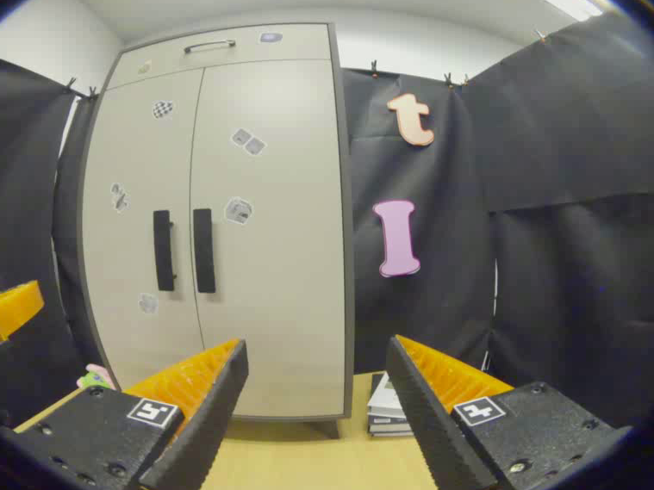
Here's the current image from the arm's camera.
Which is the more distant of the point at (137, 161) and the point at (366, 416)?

the point at (366, 416)

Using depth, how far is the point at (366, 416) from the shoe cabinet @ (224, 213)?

68.6 centimeters

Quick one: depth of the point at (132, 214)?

40.0 centimeters

